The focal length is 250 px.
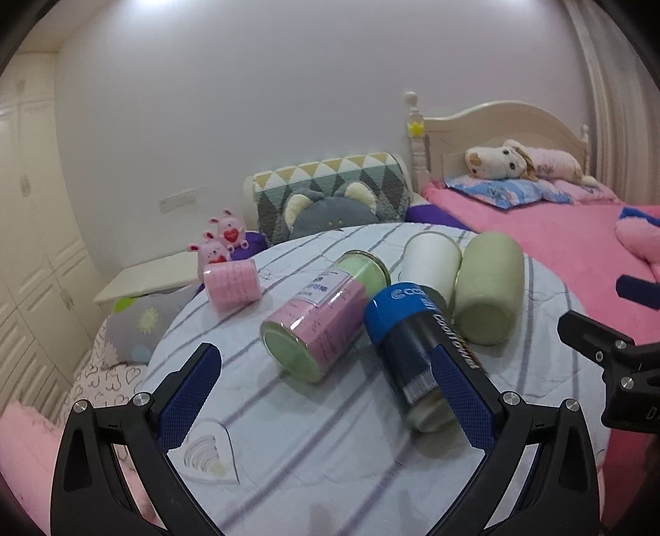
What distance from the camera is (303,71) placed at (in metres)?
0.879

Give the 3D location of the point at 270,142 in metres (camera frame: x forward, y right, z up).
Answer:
(1.054, -0.249, 0.598)

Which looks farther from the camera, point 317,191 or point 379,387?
point 317,191

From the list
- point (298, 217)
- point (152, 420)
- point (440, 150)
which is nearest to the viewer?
point (152, 420)

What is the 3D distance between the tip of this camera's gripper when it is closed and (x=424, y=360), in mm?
63

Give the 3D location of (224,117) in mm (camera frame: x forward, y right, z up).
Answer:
(963, -467, 720)

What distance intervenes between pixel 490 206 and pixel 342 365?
3.231 ft

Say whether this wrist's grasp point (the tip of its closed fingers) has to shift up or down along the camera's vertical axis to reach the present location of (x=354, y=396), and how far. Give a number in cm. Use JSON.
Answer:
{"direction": "down", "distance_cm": 6.3}

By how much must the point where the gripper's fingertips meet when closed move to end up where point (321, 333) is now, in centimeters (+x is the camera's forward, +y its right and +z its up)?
(5.1, -0.2, -1.1)

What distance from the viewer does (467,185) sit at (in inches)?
38.58

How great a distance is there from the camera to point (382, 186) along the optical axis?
3.281ft

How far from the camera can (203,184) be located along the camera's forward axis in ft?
3.706

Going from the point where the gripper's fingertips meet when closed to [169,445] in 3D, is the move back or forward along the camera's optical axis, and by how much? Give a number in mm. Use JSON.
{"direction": "back", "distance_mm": 73}

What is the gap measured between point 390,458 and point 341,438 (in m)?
0.038

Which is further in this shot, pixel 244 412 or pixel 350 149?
pixel 350 149

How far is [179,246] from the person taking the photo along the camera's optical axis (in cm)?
129.1

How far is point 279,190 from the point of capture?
39.92 inches

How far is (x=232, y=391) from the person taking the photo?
0.198m

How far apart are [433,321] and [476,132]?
1364 millimetres

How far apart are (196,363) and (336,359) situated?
0.130 m

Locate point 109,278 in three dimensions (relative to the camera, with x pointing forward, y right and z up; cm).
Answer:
(134.1, -154.4, -4.7)

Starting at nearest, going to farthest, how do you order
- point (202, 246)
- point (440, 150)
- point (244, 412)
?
point (244, 412) < point (202, 246) < point (440, 150)

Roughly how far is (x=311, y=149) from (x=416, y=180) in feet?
1.737

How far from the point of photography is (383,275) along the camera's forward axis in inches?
9.67

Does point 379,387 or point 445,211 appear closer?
point 379,387

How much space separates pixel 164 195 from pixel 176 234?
9.37 inches

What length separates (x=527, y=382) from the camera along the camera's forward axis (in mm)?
143
